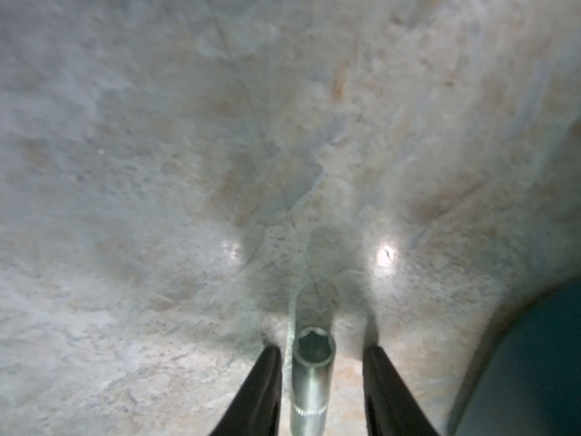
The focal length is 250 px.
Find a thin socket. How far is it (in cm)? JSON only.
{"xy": [313, 346], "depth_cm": 8.2}
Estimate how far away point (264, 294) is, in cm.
8.1
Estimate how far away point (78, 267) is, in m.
0.074
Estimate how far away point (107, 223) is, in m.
0.069
